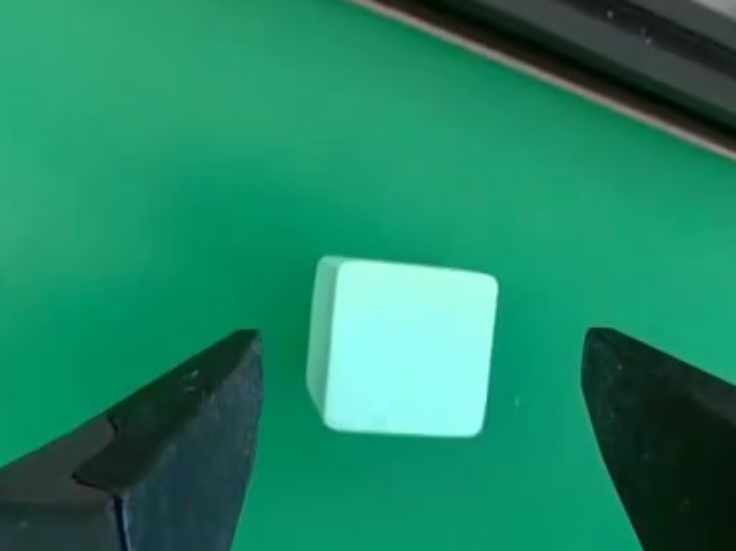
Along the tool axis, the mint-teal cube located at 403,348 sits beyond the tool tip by 0.2in.
